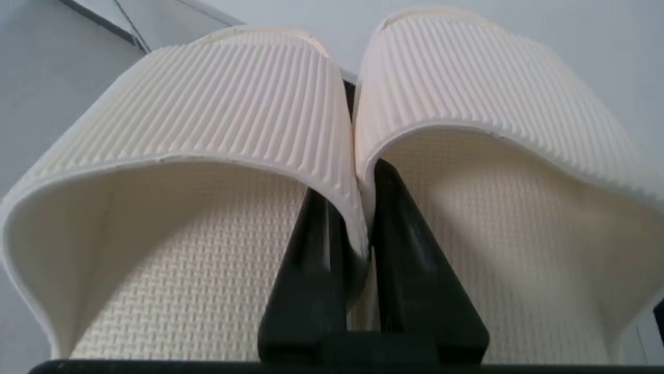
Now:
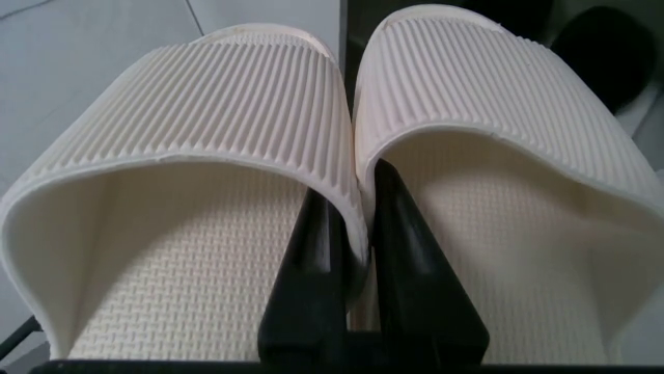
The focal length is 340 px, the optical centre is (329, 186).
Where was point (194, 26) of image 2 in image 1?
hidden
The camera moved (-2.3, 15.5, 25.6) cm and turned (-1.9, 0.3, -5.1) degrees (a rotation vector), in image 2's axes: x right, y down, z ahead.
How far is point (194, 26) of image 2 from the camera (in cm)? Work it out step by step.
Match in image 1: hidden, so can't triangulate
Estimated depth ≈ 79.6 cm
